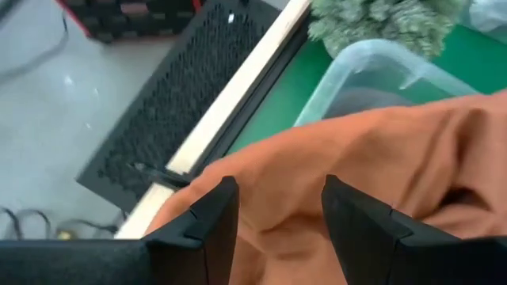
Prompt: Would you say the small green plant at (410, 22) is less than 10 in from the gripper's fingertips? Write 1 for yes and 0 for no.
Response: 1

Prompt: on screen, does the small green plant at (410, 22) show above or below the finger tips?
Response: above

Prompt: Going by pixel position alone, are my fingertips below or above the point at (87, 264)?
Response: above

